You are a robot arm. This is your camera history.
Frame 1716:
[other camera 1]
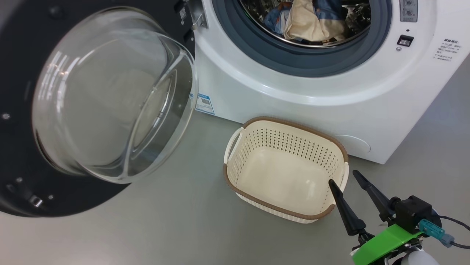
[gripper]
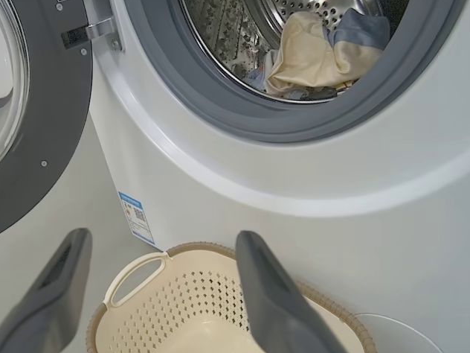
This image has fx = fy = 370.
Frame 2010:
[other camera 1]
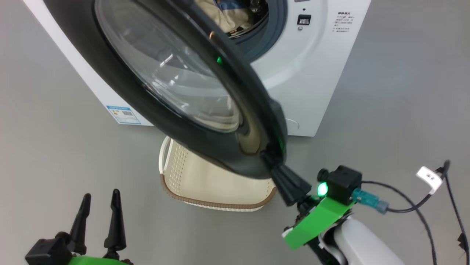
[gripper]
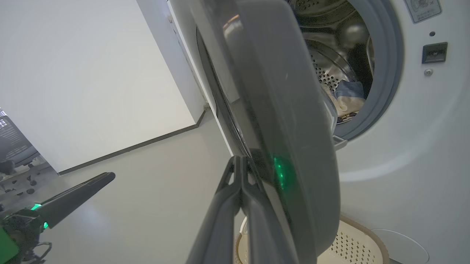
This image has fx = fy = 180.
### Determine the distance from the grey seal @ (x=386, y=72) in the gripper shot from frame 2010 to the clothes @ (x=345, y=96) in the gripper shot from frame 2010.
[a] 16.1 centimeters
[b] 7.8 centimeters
[a]

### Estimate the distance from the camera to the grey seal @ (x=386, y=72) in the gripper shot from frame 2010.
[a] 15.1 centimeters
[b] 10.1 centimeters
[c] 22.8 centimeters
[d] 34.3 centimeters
[c]

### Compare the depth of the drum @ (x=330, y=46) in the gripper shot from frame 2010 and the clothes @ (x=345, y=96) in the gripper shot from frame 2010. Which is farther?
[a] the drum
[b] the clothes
[a]

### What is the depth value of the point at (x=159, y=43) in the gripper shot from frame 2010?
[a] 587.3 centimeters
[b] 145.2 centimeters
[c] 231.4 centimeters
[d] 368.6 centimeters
[b]

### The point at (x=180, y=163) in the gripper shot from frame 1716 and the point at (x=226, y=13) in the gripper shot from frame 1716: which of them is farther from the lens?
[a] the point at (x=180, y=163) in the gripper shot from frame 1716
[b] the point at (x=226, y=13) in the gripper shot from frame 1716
[b]

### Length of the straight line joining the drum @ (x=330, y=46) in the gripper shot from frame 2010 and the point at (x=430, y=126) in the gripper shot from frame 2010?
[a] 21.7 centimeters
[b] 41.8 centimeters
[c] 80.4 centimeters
[b]

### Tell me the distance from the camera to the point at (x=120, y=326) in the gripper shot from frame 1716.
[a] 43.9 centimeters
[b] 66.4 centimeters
[a]

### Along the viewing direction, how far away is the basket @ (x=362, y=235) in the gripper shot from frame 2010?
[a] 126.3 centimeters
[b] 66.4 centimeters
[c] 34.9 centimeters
[c]

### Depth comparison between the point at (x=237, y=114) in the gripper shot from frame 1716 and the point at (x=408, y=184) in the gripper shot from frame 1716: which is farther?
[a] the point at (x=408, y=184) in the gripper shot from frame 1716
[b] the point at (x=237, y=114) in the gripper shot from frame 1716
[b]

